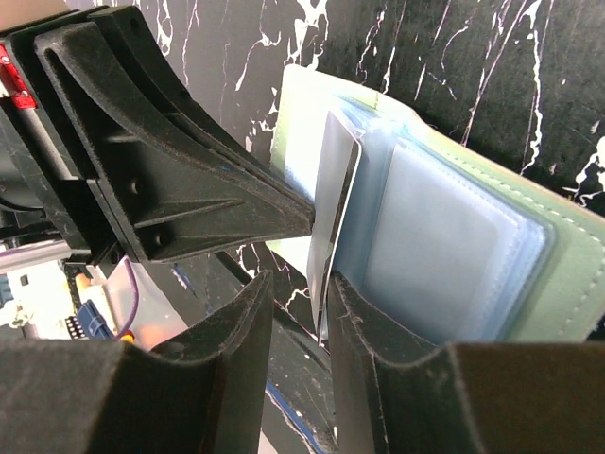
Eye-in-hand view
**From this vantage point, how far off is the spot at x=292, y=169?**
~18.3 centimeters.

**Distance from camera to the spot at x=118, y=76: does it exceed 6 centimeters? Yes or no?**
Yes.

**The spot at x=16, y=71 is how far from the camera?**
~11.8 centimeters.

**Give me the depth of the spot at x=234, y=238.**
~17.4 centimeters.

**what depth is the spot at x=259, y=127 at**
~21.0 centimeters.

